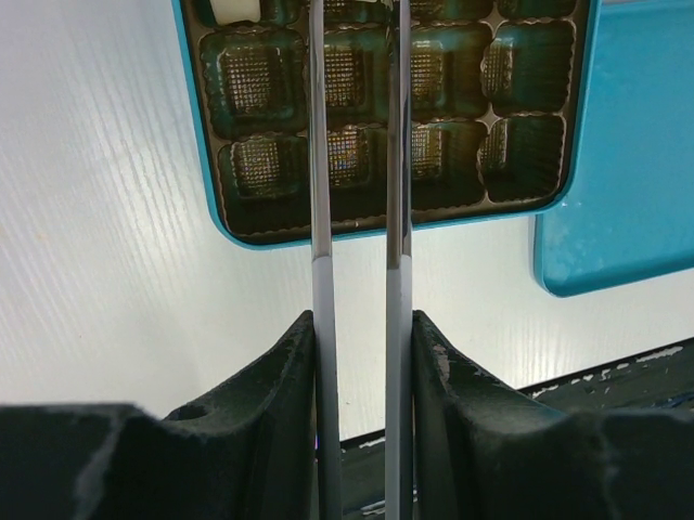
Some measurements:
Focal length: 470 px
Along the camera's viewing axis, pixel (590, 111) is 0.28 m out.
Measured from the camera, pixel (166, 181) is 0.25 m away.
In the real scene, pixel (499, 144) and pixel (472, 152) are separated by 0.02 m, point to point.
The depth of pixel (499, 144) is 0.25 m.
